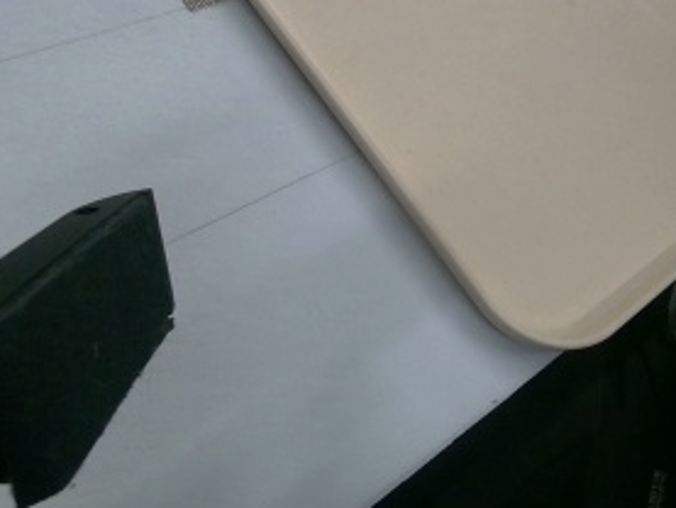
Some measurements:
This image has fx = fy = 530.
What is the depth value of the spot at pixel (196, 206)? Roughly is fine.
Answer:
19 centimetres
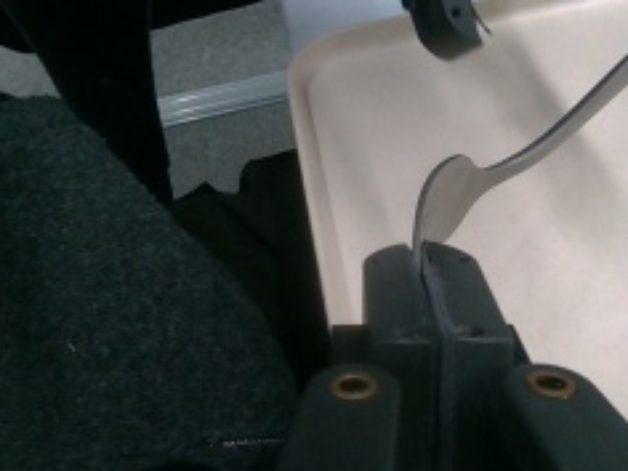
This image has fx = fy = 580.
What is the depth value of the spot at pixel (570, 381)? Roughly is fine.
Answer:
7 centimetres
